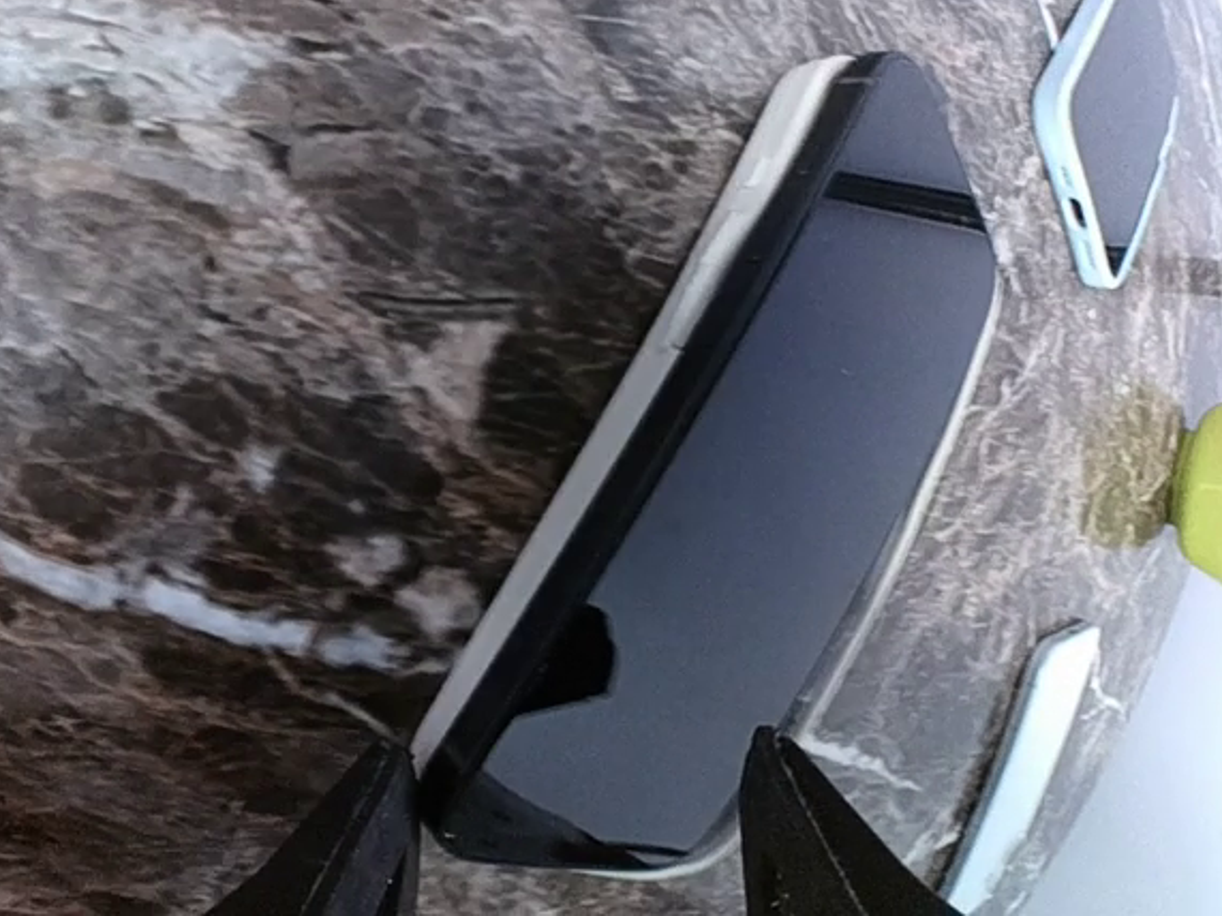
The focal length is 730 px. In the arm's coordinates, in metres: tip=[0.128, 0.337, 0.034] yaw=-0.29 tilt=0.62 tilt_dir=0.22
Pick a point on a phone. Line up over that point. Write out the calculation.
Phone: at (692, 593)
Where the gripper would land: (551, 747)
Offset right in the picture ≈ 0.027 m
Offset up in the picture ≈ 0.018 m
Picture right, in the arm's axes = (cos(yaw), sin(yaw)) = (cos(-0.29), sin(-0.29)) = (0.958, -0.286)
Picture up, in the arm's axes = (-sin(yaw), cos(yaw)) = (0.286, 0.958)
Move = offset right × picture right + offset up × picture up = 0.027 × (0.958, -0.286) + 0.018 × (0.286, 0.958) = (0.031, 0.010) m
New position = tip + move = (0.128, 0.337) + (0.031, 0.010) = (0.159, 0.347) m
Distance to move = √(0.031² + 0.010²) = 0.033 m
Lined up to begin with (within 0.02 m)? 0.033 ≥ 0.02, so no
